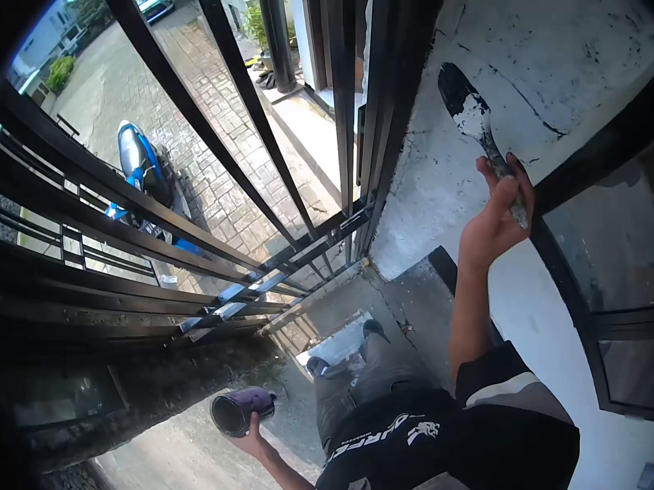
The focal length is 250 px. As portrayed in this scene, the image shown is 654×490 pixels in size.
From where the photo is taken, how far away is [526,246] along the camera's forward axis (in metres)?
0.870

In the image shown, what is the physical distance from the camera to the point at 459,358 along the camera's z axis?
328 mm

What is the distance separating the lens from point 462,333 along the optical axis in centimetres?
31.0

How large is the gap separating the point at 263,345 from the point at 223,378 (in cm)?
87.6

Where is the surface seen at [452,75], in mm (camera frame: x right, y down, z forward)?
(134, -191, 207)

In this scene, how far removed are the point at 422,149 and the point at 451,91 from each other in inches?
12.24

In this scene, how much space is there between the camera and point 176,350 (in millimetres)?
895

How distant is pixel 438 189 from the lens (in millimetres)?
548

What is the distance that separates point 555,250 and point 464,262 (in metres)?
0.892

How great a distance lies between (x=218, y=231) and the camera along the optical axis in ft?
7.002

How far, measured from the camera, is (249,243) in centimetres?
208.2

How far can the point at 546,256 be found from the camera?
0.753m

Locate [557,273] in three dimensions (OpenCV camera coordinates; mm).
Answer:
(938, 110, 700)

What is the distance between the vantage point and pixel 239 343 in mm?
1572

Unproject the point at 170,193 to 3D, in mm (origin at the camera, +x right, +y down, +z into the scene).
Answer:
(-1389, -458, 1881)
